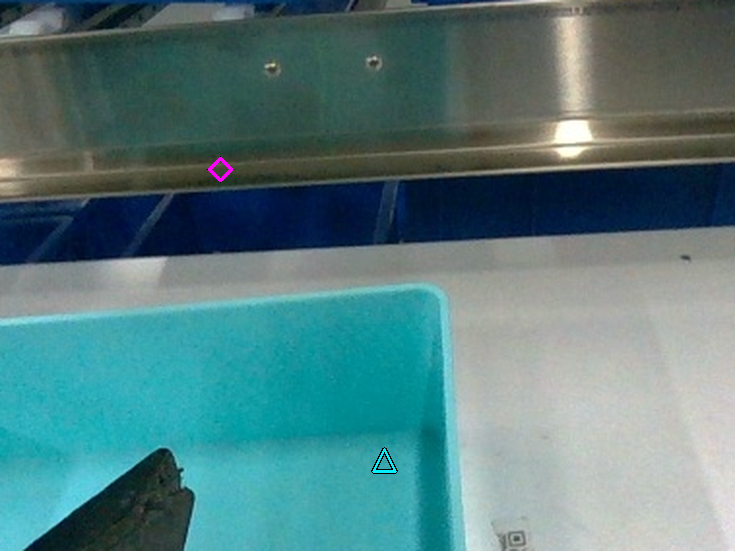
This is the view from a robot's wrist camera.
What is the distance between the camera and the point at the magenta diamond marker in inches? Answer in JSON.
{"answer_in": 19.2}
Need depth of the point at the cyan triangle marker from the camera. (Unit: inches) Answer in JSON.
{"answer_in": 15.8}
